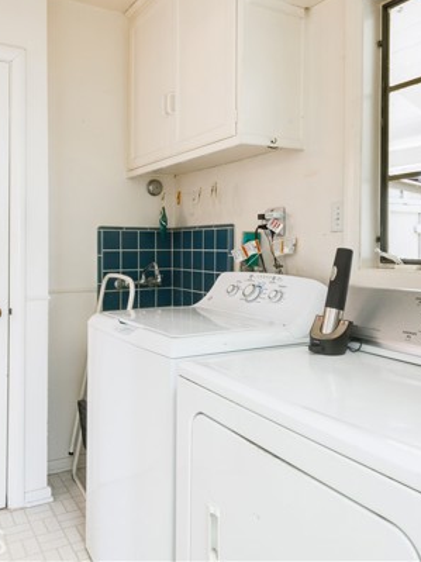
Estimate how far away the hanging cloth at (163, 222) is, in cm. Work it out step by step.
Endpoints: (163, 205), (164, 235)
True size ≈ 18.1 cm
Apparent size = sqrt((164 - 163)^2 + (235 - 205)^2) = 30 px
Focal length ≈ 470 px
Depth = focal length * true size / apparent size = 470 * 18.1 / 30 = 283.6 cm
